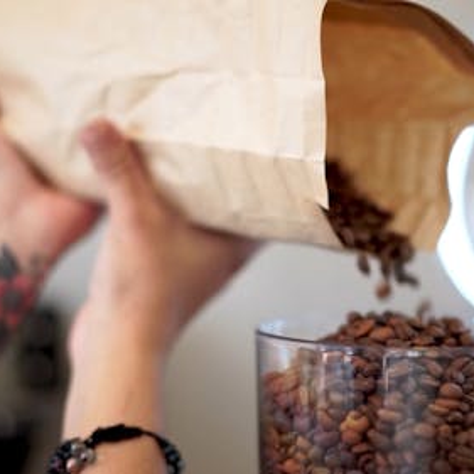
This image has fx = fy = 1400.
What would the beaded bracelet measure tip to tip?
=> 6.4 centimeters
